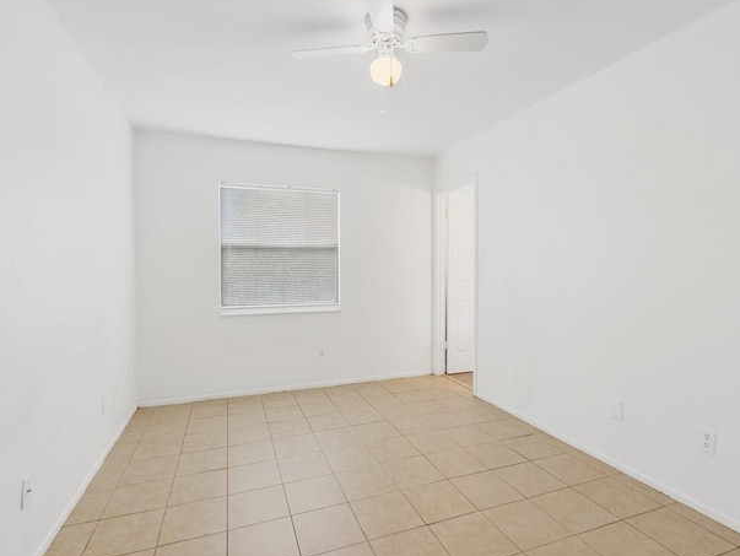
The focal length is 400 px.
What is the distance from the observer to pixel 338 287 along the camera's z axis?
4204 mm

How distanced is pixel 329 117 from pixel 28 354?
8.19 ft

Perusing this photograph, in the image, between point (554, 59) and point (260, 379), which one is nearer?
point (554, 59)

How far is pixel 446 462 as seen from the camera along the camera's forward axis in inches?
102

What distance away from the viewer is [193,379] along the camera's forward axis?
369cm

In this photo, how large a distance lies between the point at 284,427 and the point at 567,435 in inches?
81.9

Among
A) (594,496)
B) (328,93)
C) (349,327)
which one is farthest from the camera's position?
(349,327)

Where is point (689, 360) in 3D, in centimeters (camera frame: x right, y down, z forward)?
(164, 42, 210)

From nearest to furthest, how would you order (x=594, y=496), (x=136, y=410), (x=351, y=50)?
(x=351, y=50) < (x=594, y=496) < (x=136, y=410)

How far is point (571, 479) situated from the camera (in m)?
2.38

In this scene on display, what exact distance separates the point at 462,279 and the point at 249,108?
2863 millimetres

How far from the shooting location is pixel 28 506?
1620mm

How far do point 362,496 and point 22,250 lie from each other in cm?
198

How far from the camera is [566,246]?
9.30 ft

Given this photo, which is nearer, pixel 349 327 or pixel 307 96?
pixel 307 96

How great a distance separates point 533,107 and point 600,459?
8.24 ft

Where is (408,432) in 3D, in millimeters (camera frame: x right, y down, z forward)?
(285, 1166, 3029)

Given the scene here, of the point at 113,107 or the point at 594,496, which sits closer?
the point at 594,496

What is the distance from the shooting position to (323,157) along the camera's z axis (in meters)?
4.09

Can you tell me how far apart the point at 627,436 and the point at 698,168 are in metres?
1.54

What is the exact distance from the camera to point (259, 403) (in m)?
3.66

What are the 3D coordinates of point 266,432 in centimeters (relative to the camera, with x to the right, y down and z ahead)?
(-79, 118, 303)

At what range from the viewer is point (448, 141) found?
3937 millimetres
